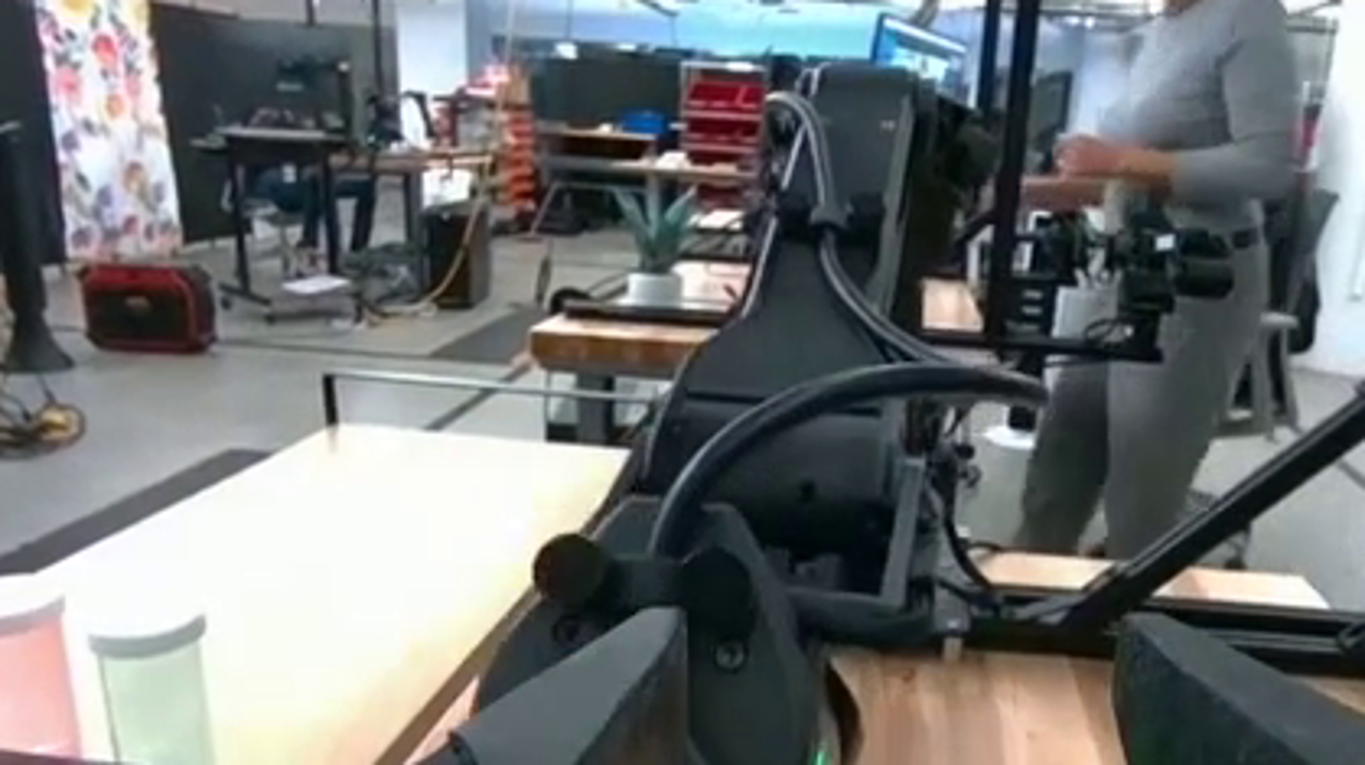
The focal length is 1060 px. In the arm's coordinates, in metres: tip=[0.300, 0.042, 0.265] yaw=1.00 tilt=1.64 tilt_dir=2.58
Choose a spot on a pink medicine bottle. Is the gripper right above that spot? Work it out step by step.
Pink medicine bottle: pixel (4, 613)
Spot straight below the gripper: below the picture
Offset right in the picture ~ -0.217 m
Offset up in the picture ~ 0.146 m
Picture right, in the arm's axes = (cos(yaw), sin(yaw)) = (cos(1.00), sin(1.00)) = (0.540, 0.841)
Picture up, in the arm's axes = (-sin(yaw), cos(yaw)) = (-0.841, 0.540)
Move = offset right * picture right + offset up * picture up = -0.217 * (0.540, 0.841) + 0.146 * (-0.841, 0.540) = (-0.240, -0.104) m
New position = tip + move = (0.300, 0.042) + (-0.240, -0.104) = (0.060, -0.062) m
Distance to move = sqrt((-0.240)**2 + (-0.104)**2) = 0.262 m
Lined up (within 0.02 m)? 0.262 >= 0.02, so no
